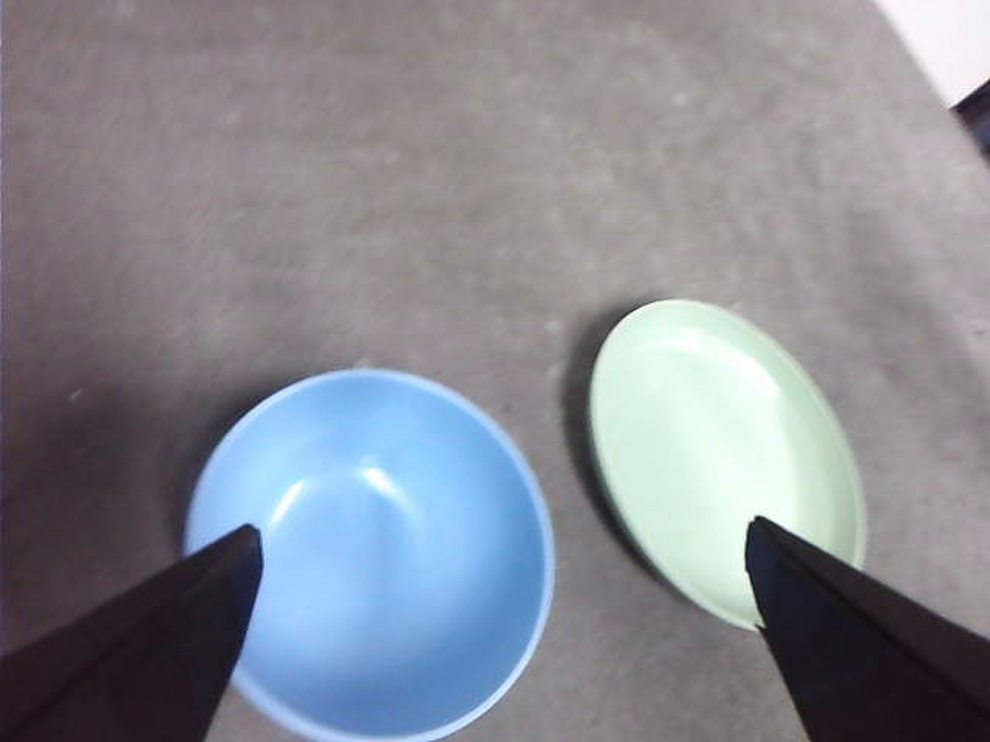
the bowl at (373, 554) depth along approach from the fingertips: 15 centimeters.
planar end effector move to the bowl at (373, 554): Left 6 centimeters, down 11 centimeters.
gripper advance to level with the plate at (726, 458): 28 centimeters.
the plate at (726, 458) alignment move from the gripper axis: Right 13 centimeters, down 13 centimeters.
